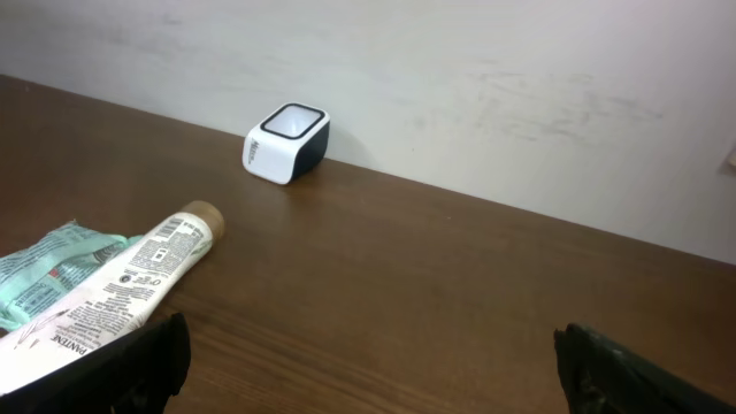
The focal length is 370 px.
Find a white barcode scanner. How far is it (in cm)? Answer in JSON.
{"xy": [288, 145], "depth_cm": 52.8}
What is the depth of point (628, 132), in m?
0.525
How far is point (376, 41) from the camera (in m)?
0.565
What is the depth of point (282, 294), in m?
0.354
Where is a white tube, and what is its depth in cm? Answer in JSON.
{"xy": [115, 292], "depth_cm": 27.8}
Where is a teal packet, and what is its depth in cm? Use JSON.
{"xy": [52, 270], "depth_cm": 27.3}
